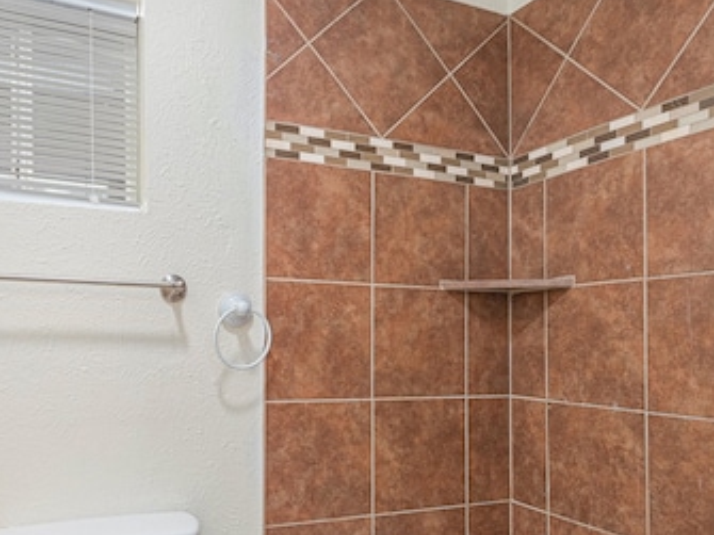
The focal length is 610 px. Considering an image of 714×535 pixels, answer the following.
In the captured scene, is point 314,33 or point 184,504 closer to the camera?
point 184,504

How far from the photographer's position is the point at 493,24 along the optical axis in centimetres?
205

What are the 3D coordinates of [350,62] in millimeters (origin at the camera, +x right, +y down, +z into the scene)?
(-29, -570, 1763)

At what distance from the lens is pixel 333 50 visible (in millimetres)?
1740

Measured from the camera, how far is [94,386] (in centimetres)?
135

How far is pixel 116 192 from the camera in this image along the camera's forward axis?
1472 millimetres

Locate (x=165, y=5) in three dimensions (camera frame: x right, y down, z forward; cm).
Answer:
(-49, -65, 152)

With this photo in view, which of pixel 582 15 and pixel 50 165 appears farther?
pixel 582 15

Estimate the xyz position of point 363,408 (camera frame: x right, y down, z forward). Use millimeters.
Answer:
(11, 396, 1681)

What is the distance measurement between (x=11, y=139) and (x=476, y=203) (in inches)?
51.8

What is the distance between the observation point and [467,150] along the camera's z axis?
6.41 ft

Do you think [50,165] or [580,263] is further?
[580,263]

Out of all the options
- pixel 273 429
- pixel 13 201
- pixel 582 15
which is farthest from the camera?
pixel 582 15

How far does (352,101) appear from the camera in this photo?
176 cm

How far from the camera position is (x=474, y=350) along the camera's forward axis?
1.90m

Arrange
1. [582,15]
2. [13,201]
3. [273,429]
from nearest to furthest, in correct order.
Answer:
[13,201] < [273,429] < [582,15]

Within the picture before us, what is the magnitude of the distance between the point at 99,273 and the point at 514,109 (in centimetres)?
138

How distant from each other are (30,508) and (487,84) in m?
1.76

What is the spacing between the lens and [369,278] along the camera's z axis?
173 centimetres

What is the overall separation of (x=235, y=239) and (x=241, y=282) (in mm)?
112

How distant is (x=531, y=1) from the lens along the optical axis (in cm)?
200

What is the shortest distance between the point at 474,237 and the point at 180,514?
1179 mm

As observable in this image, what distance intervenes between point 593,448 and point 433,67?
1.18 m
